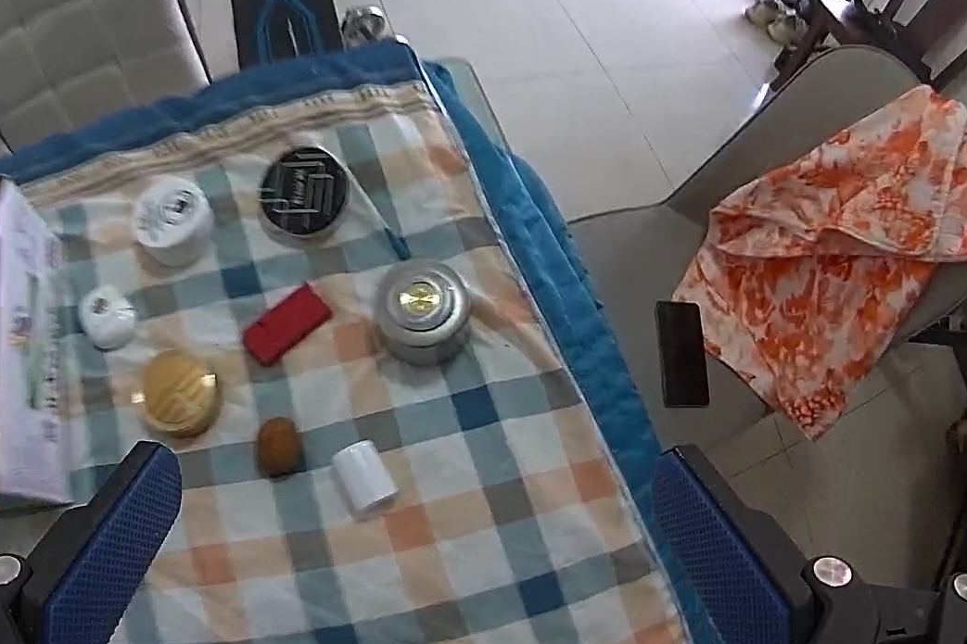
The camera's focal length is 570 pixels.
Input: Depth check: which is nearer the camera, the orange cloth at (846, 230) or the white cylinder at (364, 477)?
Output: the white cylinder
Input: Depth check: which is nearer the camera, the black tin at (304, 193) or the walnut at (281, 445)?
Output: the walnut
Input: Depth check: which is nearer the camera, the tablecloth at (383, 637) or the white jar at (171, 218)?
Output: the tablecloth
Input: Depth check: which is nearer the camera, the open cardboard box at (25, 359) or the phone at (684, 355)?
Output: the open cardboard box
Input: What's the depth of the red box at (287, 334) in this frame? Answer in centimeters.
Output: 41.8 cm
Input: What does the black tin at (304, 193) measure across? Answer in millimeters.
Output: 75 mm
